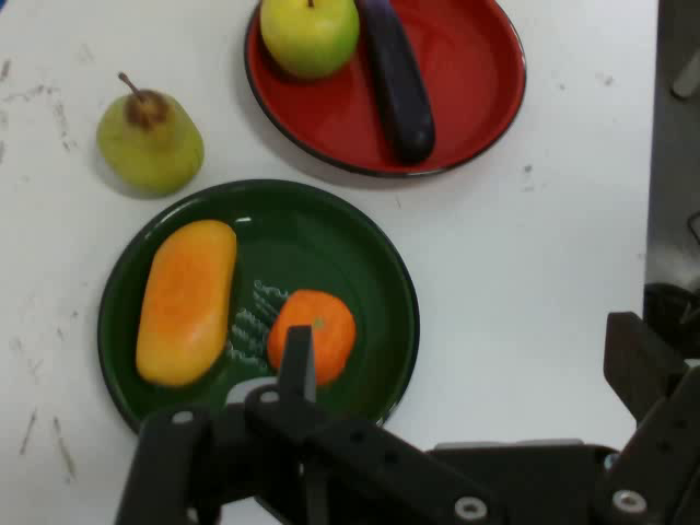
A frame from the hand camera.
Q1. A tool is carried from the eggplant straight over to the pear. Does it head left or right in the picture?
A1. left

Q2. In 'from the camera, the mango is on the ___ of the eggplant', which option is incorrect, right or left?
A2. right

